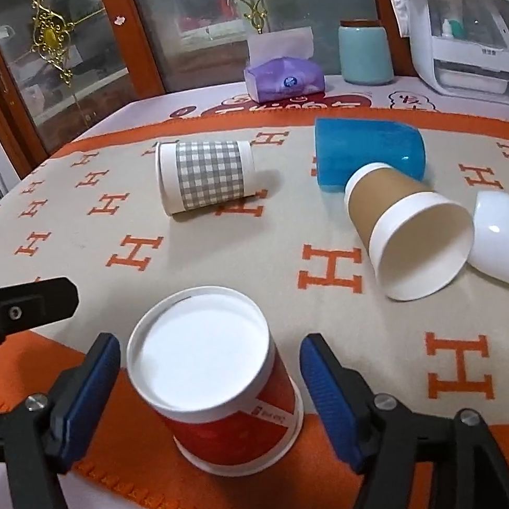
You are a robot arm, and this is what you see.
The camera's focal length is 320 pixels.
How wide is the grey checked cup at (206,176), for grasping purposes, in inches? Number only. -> 2.4
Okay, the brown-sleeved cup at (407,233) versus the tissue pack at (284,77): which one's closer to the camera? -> brown-sleeved cup
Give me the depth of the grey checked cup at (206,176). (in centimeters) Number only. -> 27.1
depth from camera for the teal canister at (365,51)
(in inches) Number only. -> 18.3
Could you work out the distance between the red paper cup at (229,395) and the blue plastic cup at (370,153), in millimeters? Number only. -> 238
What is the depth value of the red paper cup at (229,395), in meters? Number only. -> 0.091
